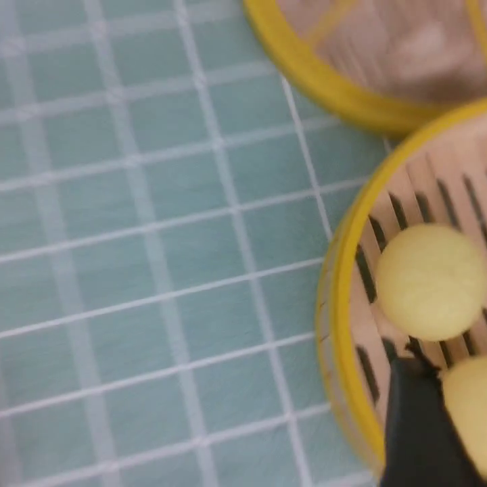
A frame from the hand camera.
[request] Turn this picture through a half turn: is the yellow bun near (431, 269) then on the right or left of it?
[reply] left
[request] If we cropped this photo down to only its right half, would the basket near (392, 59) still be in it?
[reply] yes
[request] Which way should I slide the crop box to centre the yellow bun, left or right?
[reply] right
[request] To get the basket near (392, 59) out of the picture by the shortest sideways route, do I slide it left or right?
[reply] right
